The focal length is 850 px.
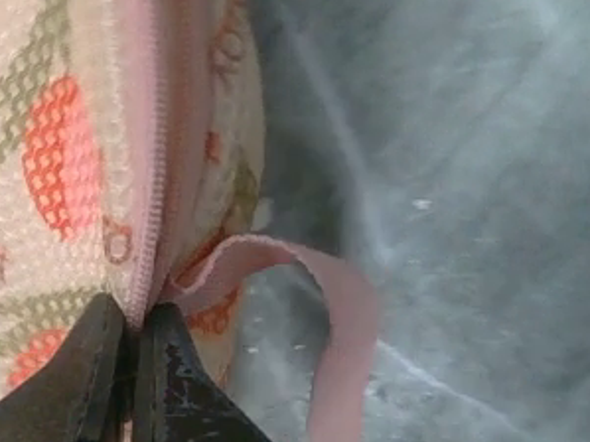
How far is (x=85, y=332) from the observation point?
0.12 meters

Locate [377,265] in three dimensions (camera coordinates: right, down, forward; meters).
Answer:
(0.019, 0.010, 0.206)

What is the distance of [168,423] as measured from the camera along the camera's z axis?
8.8 centimetres

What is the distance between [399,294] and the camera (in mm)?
207

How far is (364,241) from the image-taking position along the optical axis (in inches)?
8.06

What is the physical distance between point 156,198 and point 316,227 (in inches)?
3.29

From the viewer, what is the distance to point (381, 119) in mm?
199

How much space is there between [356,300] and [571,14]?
0.08 meters

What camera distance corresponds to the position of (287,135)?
20.0cm

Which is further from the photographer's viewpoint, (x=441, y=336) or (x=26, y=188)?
(x=441, y=336)

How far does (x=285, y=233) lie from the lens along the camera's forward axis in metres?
0.20

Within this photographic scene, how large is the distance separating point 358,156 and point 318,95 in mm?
17

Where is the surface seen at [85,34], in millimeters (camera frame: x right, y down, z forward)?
(-33, -29, 131)

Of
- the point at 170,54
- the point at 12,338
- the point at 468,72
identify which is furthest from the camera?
the point at 468,72

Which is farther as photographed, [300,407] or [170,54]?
[300,407]

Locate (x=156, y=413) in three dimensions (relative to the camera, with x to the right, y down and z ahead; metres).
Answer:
(-0.015, 0.021, 0.091)

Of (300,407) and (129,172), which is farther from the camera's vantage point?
(300,407)

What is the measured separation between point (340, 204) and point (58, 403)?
0.392ft

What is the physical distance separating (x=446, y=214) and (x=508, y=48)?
0.129 ft

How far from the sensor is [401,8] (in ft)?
0.64

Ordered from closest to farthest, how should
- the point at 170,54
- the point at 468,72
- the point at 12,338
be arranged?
1. the point at 170,54
2. the point at 12,338
3. the point at 468,72

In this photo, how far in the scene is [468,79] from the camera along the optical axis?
0.20m

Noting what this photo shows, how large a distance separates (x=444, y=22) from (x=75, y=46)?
9.3 centimetres
